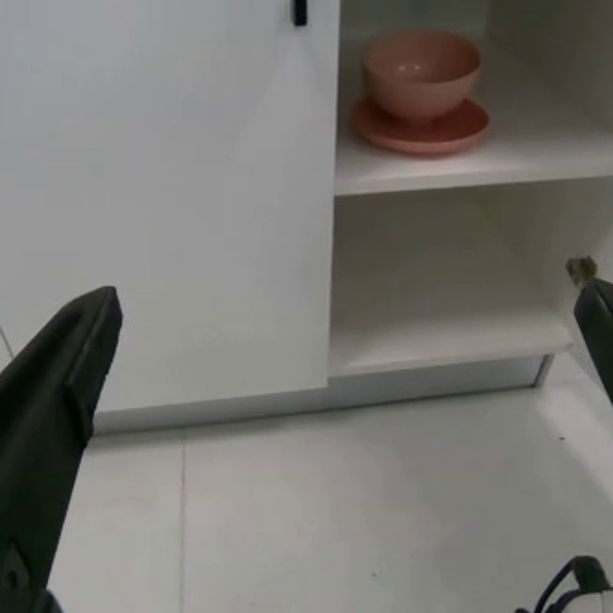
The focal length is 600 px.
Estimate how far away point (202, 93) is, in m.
0.561
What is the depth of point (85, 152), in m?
0.577
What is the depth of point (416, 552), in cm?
77.3
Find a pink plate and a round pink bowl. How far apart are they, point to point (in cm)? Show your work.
Pink plate: at (453, 132), depth ≈ 71.7 cm
Round pink bowl: at (420, 63), depth ≈ 77.7 cm
Difference across the image ≈ 11.4 cm
Depth difference = 77.7 − 71.7 = 6.0 cm
Total distance = √(difference across the image² + depth difference²) = √(11.4² + 6.0²) = 12.9 cm
